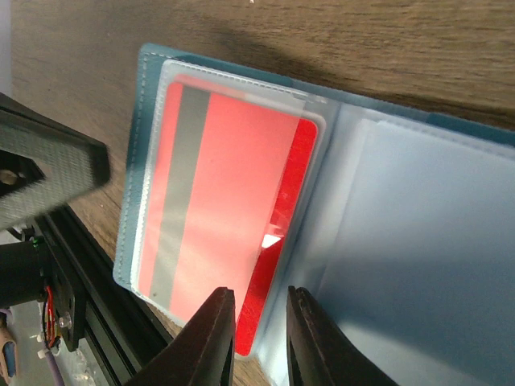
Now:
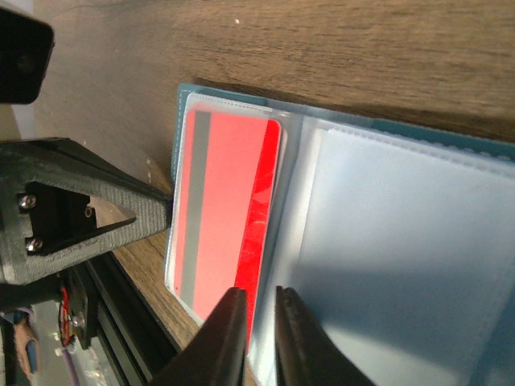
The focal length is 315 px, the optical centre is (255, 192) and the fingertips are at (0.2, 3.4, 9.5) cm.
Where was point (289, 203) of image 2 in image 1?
[318, 197]
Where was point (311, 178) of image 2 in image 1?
[352, 171]
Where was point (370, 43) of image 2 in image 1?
[410, 21]
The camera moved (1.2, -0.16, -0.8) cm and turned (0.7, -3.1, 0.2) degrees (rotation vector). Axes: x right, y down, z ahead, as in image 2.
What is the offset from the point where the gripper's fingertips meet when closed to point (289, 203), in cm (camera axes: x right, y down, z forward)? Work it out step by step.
Same point in image 1: (318, 197)
Lens distortion: small
With the camera's turn undone = (318, 197) rotated by (-0.7, 3.1, -0.2) degrees = (336, 201)
Disparity in x = 336 - 289 = 47 px
Pixels from centre = 336 - 255 = 81 px
Depth = (focal length * move right - pixels from centre * move ahead) / disparity = (315 * 1.2 - 81 * (-0.8)) / 47 = (378 - (-64.8)) / 47 = 442.8 / 47 = 9.4 cm
Right of the camera = (x - centre x) * depth / focal length = (289 - 255) * 9.4 / 315 = 1.0 cm
Down from the camera = (y - centre y) * depth / focal length = (203 - 192) * 9.4 / 315 = 0.3 cm
From the fingertips = (right, down, depth) - fingertips = (1.0, 0.3, 9.4) - (0.2, 3.4, 9.5) = (0.8, -3.1, -0.1) cm
Between the fingers? no
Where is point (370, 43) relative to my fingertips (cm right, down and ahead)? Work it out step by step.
Same point in image 1: (410, 21)
Lens distortion: small
With the camera's turn undone = (410, 21) rotated by (-0.7, 3.1, -0.2) degrees = (430, 21)
Disparity in x = 430 - 370 = 60 px
Pixels from centre = 430 - 255 = 175 px
Depth = (focal length * move right - pixels from centre * move ahead) / disparity = (315 * 1.2 - 175 * (-0.8)) / 60 = (378 - (-140)) / 60 = 518 / 60 = 8.6 cm
Right of the camera = (x - centre x) * depth / focal length = (370 - 255) * 8.6 / 315 = 3.1 cm
Down from the camera = (y - centre y) * depth / focal length = (43 - 192) * 8.6 / 315 = -4.1 cm
From the fingertips = (right, down, depth) - fingertips = (3.1, -4.1, 8.6) - (0.2, 3.4, 9.5) = (2.9, -7.5, -0.9) cm
Between the fingers? no
